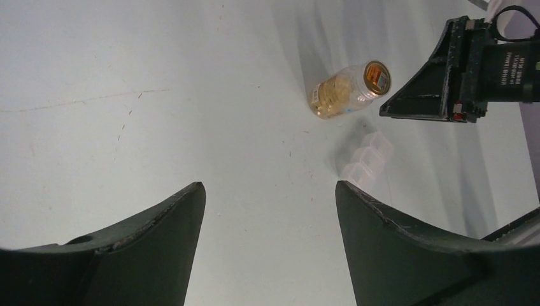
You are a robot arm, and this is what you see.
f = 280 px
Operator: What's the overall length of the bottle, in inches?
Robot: 3.8in
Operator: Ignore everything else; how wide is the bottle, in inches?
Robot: 1.9in
